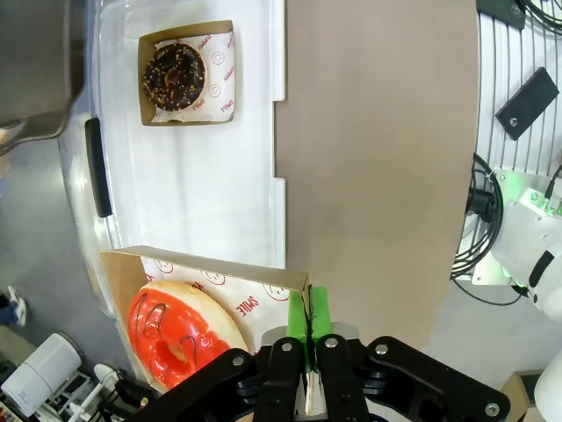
Prompt: If I'm looking through this camera, how far away is the point at [128, 124]?
Response: 443 millimeters

Prompt: If I'm looking through this camera, how far away is the point at [475, 86]?
Response: 331 millimeters

Prompt: If I'm looking through this camera, how far away is the point at [552, 178]?
Response: 417 millimeters

Prompt: If I'm looking through this camera, how far away is the point at [32, 349]?
Response: 2646 millimeters

Prompt: If I'm looking through this camera, how far away is the point at [167, 62]?
Response: 372 millimeters

Prompt: If I'm looking through this camera, how far away is the point at [366, 80]?
Response: 361 millimeters

Prompt: The point at [441, 60] — depth?
Response: 330 millimeters

